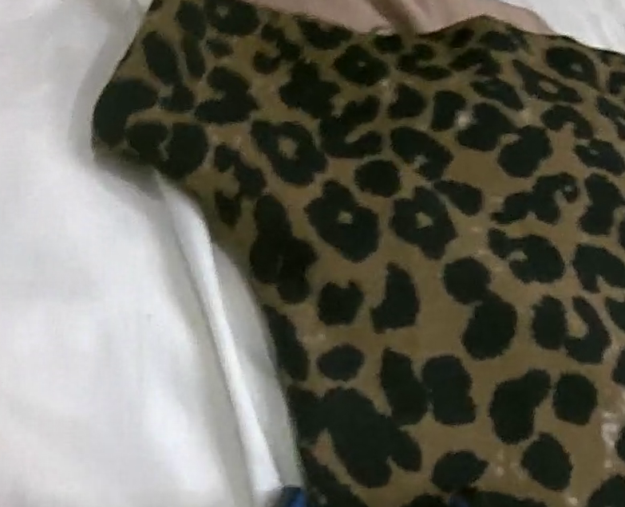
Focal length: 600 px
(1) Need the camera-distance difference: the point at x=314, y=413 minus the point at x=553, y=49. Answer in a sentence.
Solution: I'd say -7.1 centimeters.
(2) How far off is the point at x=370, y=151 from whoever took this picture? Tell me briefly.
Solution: Close to 19.8 centimeters.
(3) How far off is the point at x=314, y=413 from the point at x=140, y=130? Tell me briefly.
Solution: Just about 11.1 centimeters.
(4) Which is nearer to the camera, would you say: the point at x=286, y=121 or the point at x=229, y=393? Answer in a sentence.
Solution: The point at x=229, y=393 is nearer the lens.
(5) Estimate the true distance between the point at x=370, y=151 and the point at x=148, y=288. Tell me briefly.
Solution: Roughly 8.5 centimeters.
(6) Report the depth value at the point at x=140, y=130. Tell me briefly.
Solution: 19.4 centimeters from the camera.
